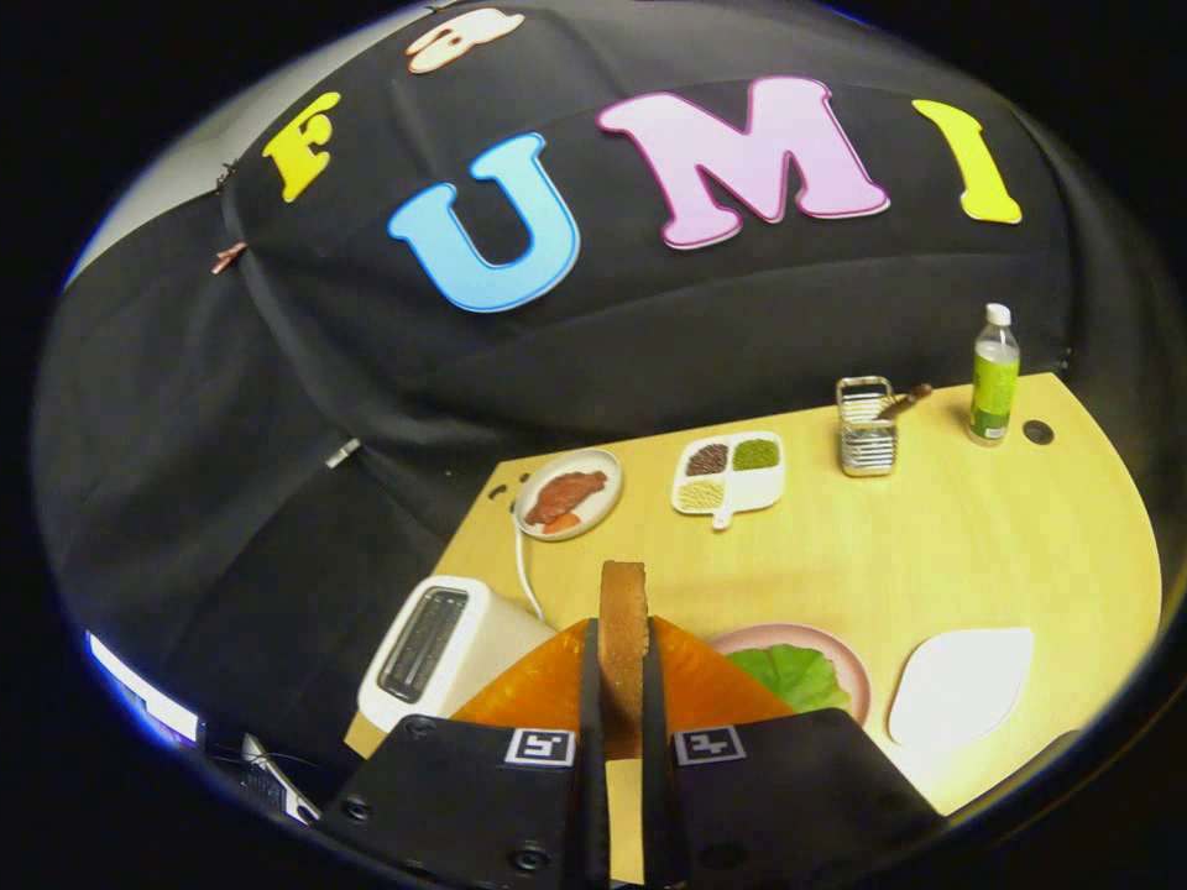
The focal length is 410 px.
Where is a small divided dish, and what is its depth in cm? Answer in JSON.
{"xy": [732, 465], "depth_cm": 56.9}
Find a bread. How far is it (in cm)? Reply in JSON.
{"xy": [617, 644], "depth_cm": 11.6}
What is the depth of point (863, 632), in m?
0.31
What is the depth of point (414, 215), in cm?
50.6
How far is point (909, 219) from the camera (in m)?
0.36
